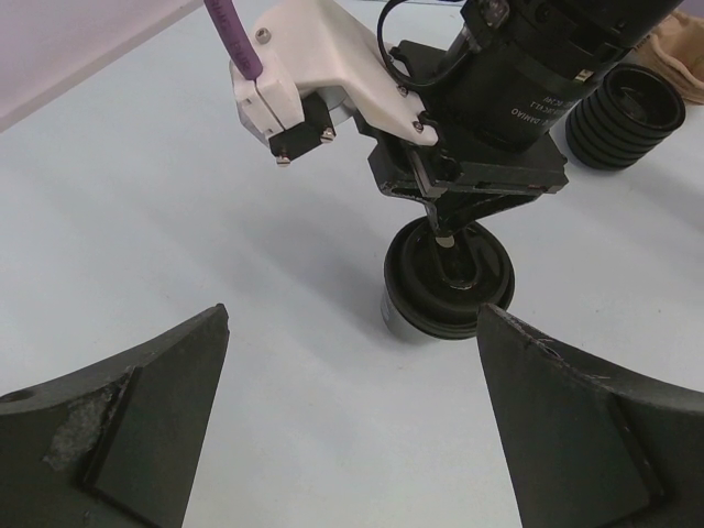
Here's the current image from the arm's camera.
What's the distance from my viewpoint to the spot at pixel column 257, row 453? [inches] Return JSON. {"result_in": 12.8}
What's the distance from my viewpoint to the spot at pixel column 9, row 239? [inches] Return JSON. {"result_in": 14.9}
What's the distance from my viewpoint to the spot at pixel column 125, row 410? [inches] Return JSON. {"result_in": 3.3}
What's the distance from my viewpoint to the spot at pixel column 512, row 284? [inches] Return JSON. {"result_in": 11.4}
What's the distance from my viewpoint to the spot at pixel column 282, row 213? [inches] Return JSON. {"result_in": 16.3}
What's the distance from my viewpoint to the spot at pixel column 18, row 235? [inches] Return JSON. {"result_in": 15.0}
